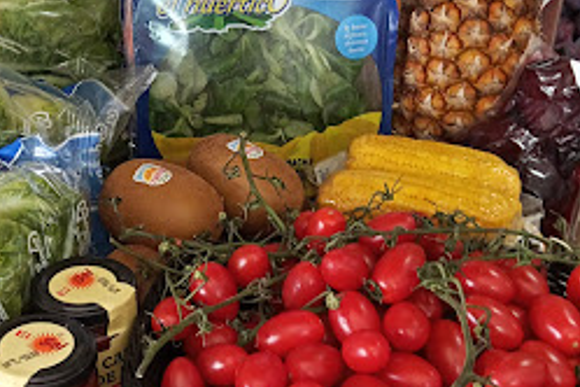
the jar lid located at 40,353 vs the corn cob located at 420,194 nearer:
the jar lid
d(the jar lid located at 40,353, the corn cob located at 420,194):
344 mm
